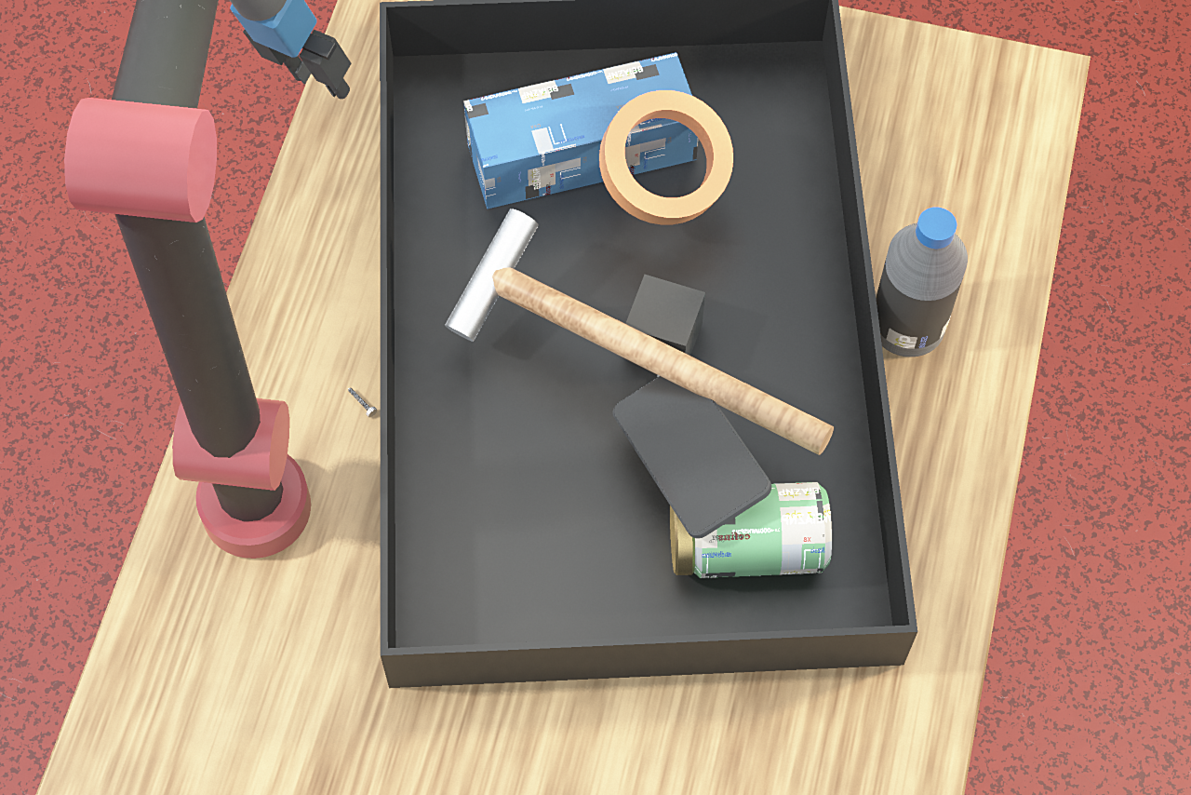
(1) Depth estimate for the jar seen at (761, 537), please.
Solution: The distance between the lens and the jar seen at (761, 537) is 1.56 m.
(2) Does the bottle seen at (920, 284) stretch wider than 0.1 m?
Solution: Nope.
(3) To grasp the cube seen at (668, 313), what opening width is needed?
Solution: The cube seen at (668, 313) has a width of 0.06 m.
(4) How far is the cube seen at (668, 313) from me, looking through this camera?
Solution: The camera sees the cube seen at (668, 313) at a depth of 1.66 m.
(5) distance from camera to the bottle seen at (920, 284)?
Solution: Along the camera's viewing axis, the bottle seen at (920, 284) is 1.60 m out.
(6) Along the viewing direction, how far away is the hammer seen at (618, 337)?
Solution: By my estimate, the hammer seen at (618, 337) is 1.62 m from the camera.
